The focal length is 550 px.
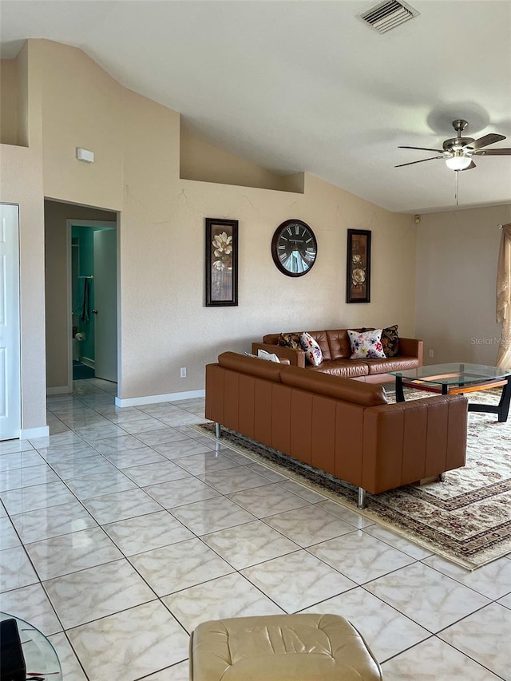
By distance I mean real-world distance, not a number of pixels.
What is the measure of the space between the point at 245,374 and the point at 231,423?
0.47 metres

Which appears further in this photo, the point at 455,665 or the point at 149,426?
the point at 149,426

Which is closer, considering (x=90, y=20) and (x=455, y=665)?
(x=455, y=665)

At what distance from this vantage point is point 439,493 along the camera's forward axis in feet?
12.3

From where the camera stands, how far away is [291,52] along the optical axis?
448cm

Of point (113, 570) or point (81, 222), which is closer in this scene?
point (113, 570)

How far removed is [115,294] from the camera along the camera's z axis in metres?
7.33

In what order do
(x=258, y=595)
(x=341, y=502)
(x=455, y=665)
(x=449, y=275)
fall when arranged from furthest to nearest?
1. (x=449, y=275)
2. (x=341, y=502)
3. (x=258, y=595)
4. (x=455, y=665)

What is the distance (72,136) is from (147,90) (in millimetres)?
1111

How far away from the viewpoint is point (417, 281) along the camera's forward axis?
885 cm

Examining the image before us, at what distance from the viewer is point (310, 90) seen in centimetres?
504

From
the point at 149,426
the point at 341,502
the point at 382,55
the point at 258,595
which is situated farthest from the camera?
the point at 149,426

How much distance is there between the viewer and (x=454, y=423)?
3721 mm

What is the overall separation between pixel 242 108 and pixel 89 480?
13.1ft

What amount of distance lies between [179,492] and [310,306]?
4.34m

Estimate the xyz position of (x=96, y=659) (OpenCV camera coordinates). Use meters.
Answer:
(-0.61, 1.22, 2.09)

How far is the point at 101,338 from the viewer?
787 cm

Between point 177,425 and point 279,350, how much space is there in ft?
5.30

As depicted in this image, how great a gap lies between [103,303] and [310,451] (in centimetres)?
486

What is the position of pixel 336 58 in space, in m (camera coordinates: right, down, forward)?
(0.65, -2.28, 4.41)

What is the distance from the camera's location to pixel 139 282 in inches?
241

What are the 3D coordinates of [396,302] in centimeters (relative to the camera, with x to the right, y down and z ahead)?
(224, -61, 868)

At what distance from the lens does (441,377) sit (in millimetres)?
5488
